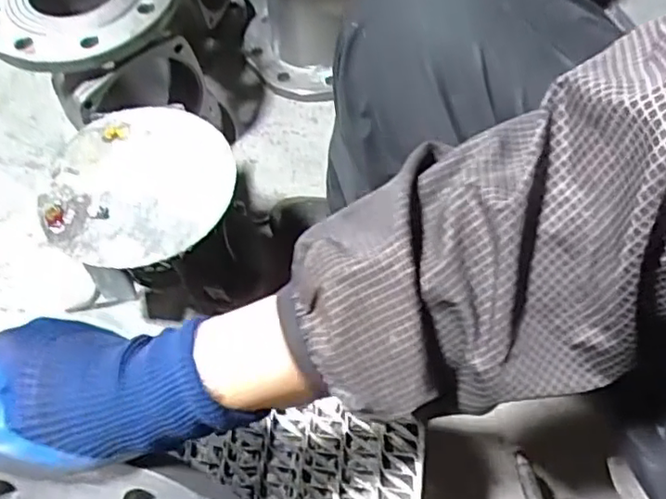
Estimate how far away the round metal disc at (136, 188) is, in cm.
55.3
